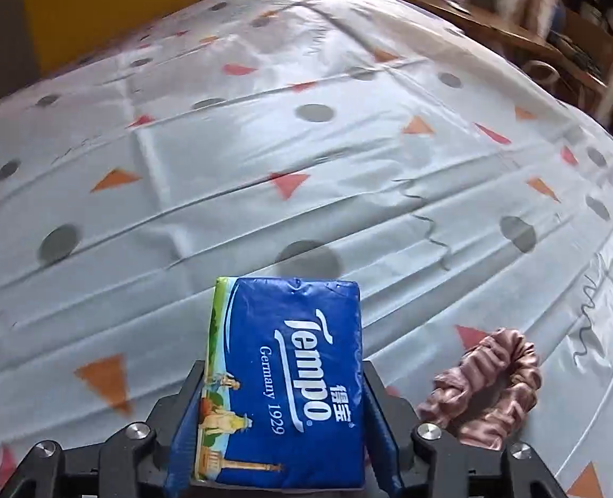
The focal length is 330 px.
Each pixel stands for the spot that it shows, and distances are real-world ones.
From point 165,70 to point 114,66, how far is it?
0.106 m

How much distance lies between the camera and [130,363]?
116 millimetres

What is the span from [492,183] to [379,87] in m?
0.138

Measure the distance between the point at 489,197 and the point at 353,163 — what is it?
3.74 inches

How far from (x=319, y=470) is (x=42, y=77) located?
807 millimetres

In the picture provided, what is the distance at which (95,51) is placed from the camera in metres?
0.467

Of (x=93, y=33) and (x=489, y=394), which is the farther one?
(x=93, y=33)

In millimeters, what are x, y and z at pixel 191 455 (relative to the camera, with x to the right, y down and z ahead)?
(-32, 57, 74)

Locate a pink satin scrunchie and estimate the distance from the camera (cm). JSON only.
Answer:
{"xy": [487, 383], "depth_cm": 10.7}

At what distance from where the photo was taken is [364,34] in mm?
321

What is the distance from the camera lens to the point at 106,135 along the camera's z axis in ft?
0.783

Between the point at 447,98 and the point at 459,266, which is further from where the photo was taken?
the point at 447,98

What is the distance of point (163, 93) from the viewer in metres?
0.283

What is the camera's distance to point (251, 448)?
81 millimetres

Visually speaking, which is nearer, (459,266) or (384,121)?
(459,266)

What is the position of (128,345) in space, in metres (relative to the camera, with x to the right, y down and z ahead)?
(-0.076, 0.040, 0.121)

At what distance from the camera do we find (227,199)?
0.176 m

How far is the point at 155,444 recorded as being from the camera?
64mm

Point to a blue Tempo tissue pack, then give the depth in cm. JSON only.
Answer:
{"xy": [284, 383], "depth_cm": 9.2}
